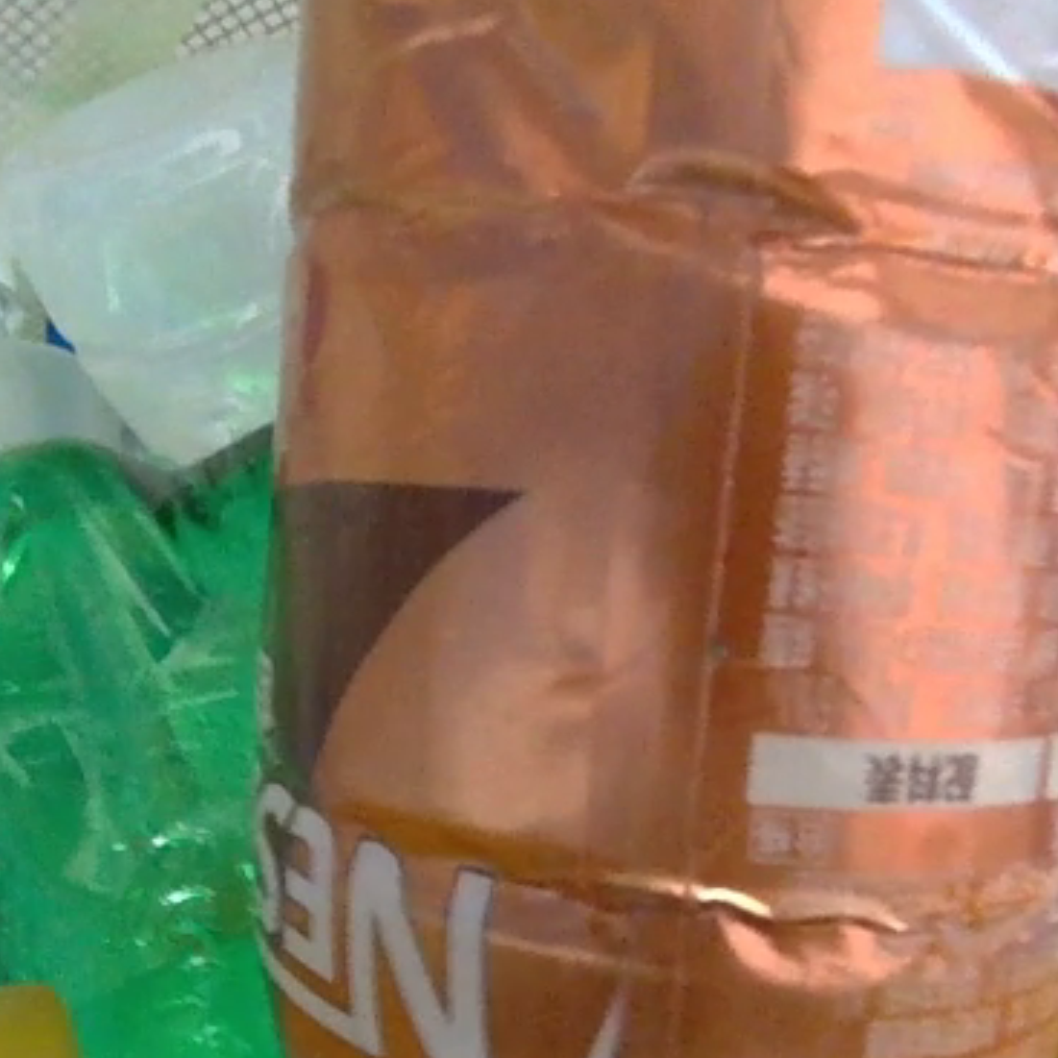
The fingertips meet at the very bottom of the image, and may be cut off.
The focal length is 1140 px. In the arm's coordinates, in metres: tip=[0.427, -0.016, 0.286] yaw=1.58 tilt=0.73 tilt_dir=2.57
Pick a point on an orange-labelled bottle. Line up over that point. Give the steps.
Orange-labelled bottle: pixel (716, 652)
Where the gripper would land: (536, 1043)
Offset right in the image ~ -0.007 m (measured in the arm's xy plane; from this camera angle, the point appears right of the landing spot)
Offset up in the image ~ 0.028 m
Image right, in the arm's axes = (cos(yaw), sin(yaw)) = (cos(1.58), sin(1.58)) = (-0.009, 1.000)
Image up, in the arm's axes = (-sin(yaw), cos(yaw)) = (-1.000, -0.009)
Move = offset right * image right + offset up * image up = -0.007 * (-0.009, 1.000) + 0.028 * (-1.000, -0.009) = (-0.028, -0.007) m
Goal = tip + move = (0.427, -0.016) + (-0.028, -0.007) = (0.399, -0.023) m
Distance to move = sqrt((-0.028)**2 + (-0.007)**2) = 0.029 m
Lined up already (within 0.02 m)? 0.029 >= 0.02, so no
